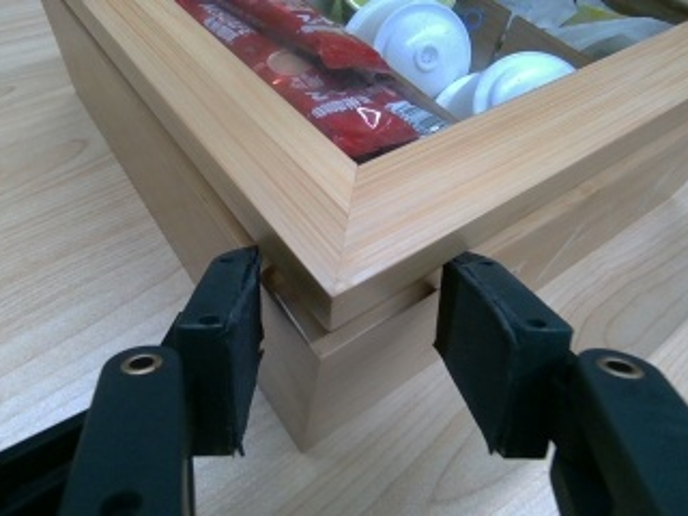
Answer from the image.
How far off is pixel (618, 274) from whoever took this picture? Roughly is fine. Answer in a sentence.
The depth is 215 mm.
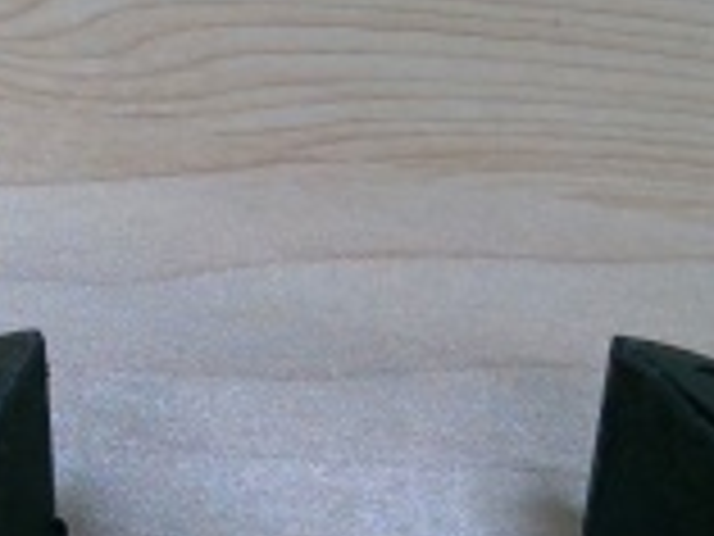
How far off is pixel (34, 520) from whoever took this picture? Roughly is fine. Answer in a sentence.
The depth is 83 mm.
